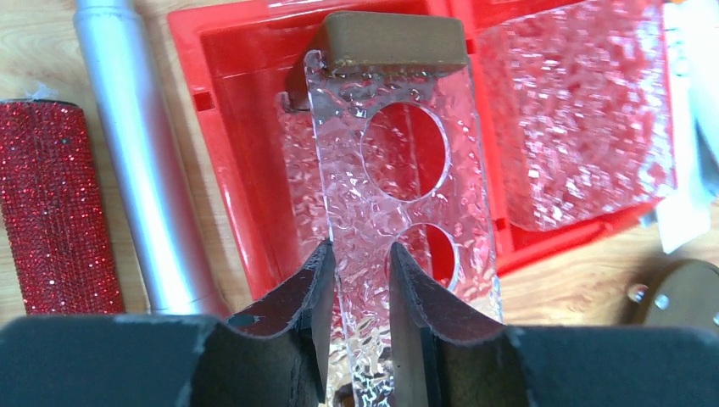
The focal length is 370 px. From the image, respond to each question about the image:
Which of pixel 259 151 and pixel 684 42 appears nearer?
pixel 259 151

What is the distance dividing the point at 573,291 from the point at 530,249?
0.107 metres

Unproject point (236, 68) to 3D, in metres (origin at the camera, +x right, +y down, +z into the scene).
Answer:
(-0.055, -0.059, 0.156)

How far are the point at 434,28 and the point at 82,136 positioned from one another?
0.179m

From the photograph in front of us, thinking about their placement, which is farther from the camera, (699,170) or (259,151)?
(699,170)

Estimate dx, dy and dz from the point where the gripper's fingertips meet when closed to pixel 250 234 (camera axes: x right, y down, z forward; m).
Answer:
(-0.048, -0.006, 0.007)

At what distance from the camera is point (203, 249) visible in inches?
7.93

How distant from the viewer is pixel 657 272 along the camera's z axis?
33.3 cm

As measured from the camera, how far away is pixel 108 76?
6.99 inches

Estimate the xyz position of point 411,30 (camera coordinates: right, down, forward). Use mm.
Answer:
(15, -60, 123)

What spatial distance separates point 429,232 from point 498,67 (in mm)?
87

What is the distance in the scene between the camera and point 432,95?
13.5 cm

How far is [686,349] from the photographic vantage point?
0.109 feet

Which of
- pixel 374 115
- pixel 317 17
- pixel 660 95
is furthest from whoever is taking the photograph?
pixel 660 95

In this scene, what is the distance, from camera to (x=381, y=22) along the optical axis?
11.9cm

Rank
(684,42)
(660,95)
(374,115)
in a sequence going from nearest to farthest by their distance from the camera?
(374,115)
(660,95)
(684,42)

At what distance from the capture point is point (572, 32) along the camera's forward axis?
16.4 cm

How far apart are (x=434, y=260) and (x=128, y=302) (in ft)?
0.603

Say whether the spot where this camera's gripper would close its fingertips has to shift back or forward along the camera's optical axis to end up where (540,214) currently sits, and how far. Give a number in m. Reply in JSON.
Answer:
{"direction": "forward", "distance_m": 0.028}

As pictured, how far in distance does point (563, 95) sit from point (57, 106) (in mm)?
239

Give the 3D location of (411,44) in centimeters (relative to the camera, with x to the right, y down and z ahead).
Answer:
(1.5, -5.5, 12.3)

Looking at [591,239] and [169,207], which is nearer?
[169,207]

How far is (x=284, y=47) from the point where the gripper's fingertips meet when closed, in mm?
93

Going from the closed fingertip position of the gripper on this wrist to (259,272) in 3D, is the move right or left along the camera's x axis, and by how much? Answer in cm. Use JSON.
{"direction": "left", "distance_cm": 4.5}

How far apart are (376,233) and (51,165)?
159 millimetres

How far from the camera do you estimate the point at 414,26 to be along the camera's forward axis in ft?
0.404

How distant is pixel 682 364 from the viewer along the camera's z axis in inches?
1.29
